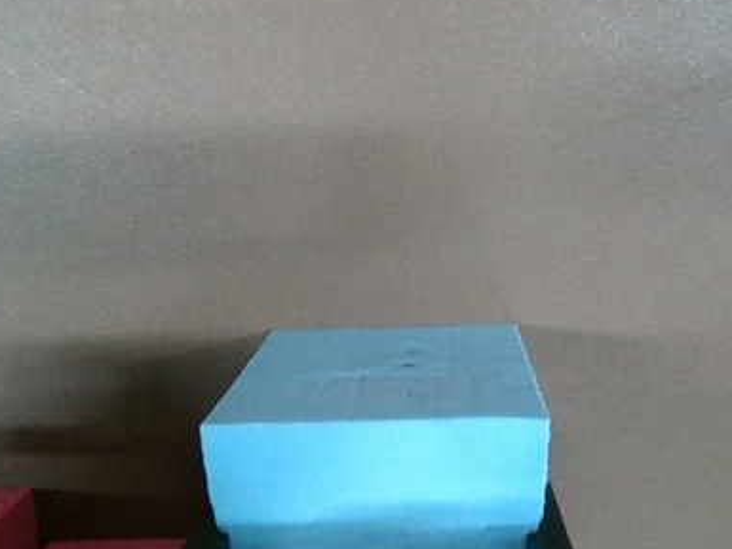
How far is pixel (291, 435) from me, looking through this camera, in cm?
Somewhere near 13.0 centimetres.
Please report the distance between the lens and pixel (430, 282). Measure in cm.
Roughly 18.0 centimetres from the viewpoint.
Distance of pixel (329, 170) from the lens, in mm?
177 millimetres.
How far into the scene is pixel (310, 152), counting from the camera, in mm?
The depth is 176 millimetres.
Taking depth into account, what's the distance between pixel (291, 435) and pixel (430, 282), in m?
0.064 metres
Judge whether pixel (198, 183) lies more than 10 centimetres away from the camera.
Yes.
